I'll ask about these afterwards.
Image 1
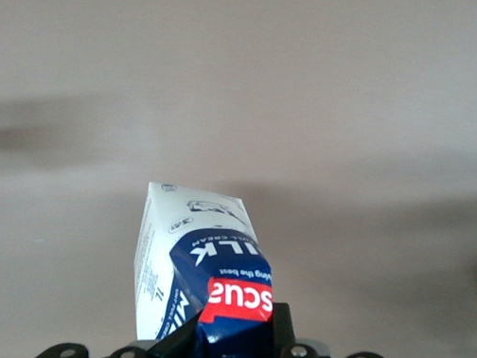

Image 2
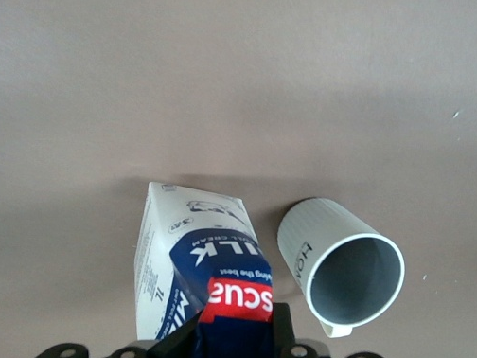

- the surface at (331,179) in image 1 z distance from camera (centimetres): 40.3
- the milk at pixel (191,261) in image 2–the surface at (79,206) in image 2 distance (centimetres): 18.8
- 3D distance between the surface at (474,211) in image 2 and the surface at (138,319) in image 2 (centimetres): 36.9
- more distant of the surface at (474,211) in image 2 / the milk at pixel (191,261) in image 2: surface at (474,211) in image 2
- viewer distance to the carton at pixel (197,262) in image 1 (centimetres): 16.4
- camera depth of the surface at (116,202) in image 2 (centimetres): 32.6
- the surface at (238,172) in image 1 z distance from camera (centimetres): 40.7
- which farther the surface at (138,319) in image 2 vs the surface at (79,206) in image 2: surface at (79,206) in image 2
